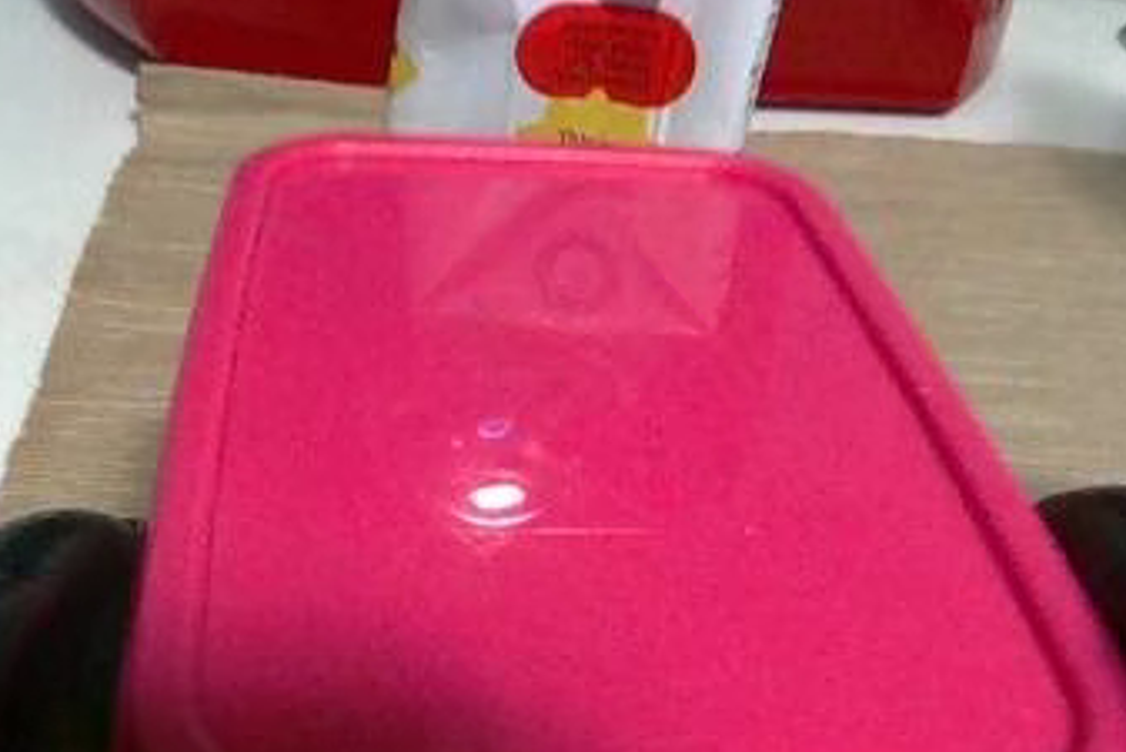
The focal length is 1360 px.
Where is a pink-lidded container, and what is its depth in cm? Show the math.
Pixel: (629, 700)
Edges: (125, 676), (1124, 676)
Span in pixels = 1124 − 125 = 999 px
Physical span ≈ 5.7 cm
Distance from the camera = focal length × physical span / span in pixels = 1360 × 5.7 / 999 = 7.8 cm
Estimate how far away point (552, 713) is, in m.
0.08
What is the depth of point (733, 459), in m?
0.10
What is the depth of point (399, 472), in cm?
9.7
